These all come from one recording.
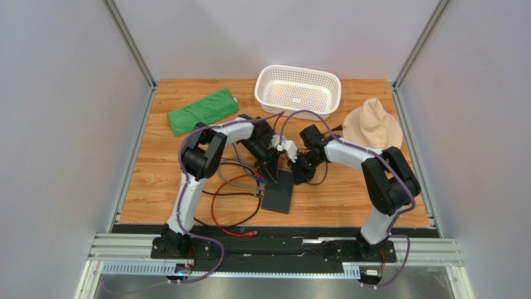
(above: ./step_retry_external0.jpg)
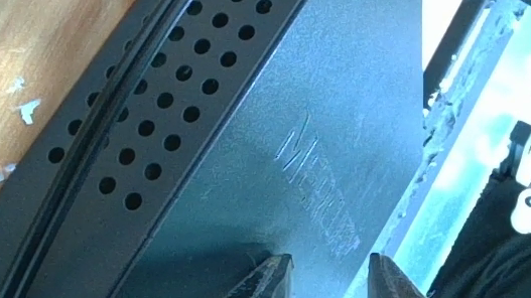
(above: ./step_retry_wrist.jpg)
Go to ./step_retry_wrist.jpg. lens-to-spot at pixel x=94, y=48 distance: 10.4 centimeters
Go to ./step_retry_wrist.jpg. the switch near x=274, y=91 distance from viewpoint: 10.8 centimeters
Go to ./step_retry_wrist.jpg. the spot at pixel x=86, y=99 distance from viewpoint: 10.3 centimeters
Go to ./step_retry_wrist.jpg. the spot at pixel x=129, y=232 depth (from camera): 9.8 centimeters
